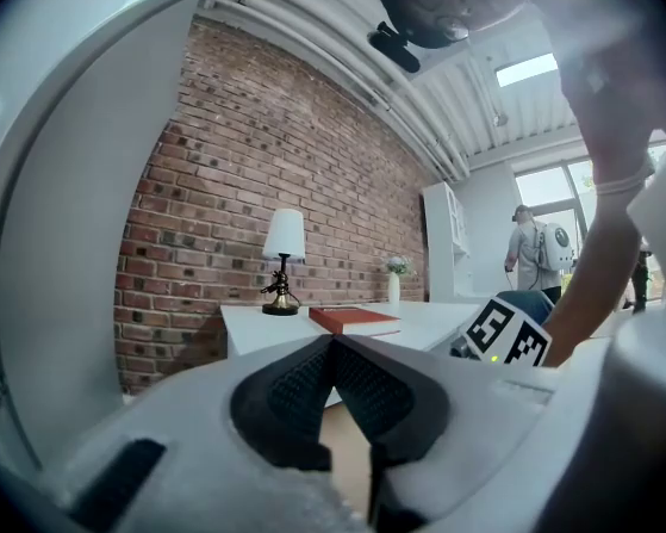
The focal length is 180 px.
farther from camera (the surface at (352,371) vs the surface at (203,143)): surface at (203,143)
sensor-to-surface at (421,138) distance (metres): 1.74
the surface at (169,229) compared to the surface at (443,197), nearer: surface at (169,229)
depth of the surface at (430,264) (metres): 1.69
